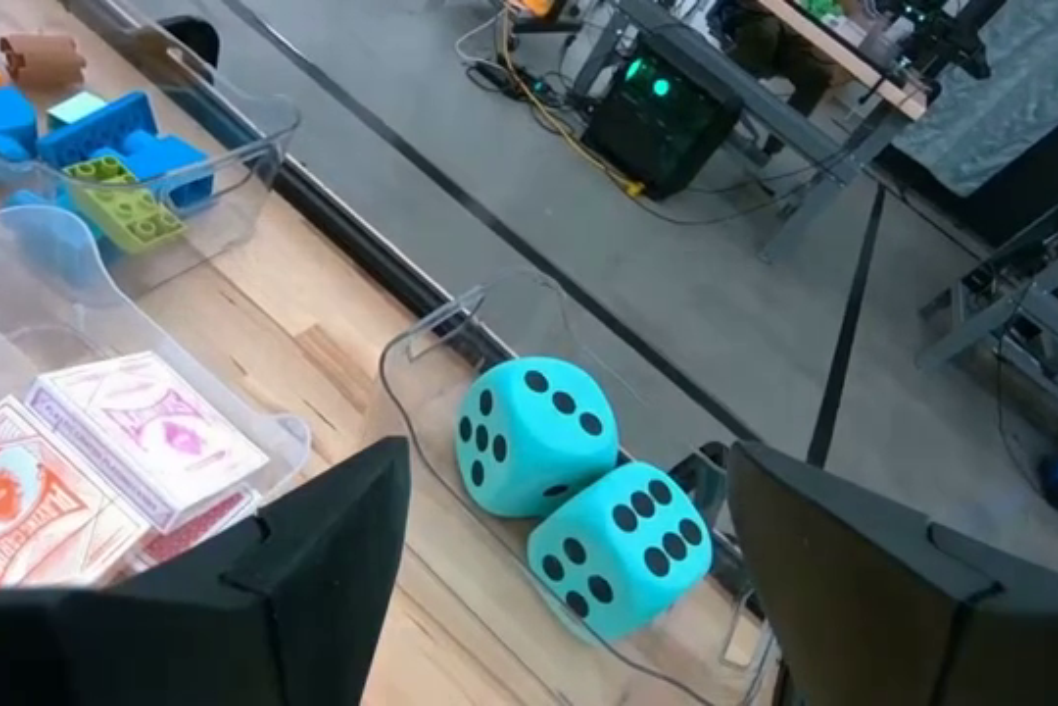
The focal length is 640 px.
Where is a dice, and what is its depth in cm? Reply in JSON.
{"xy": [535, 428], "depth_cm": 37.9}
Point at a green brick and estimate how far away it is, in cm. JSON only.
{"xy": [134, 218], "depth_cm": 38.1}
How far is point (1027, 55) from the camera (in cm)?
442.2
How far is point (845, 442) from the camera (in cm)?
233.6
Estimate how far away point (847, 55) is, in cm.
243.7
